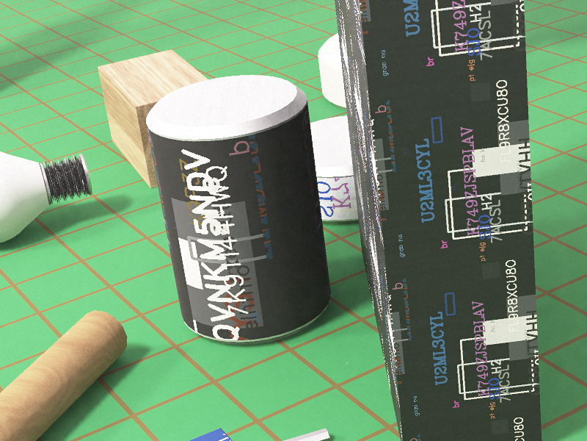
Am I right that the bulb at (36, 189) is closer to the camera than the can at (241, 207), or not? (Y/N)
N.

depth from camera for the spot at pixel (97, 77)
973 mm.

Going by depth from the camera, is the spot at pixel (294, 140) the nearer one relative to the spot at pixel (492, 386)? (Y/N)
N.

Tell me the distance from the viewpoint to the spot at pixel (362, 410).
511 mm.

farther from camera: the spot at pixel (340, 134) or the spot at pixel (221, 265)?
The spot at pixel (340, 134).

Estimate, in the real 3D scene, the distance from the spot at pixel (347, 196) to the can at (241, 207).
137 mm.

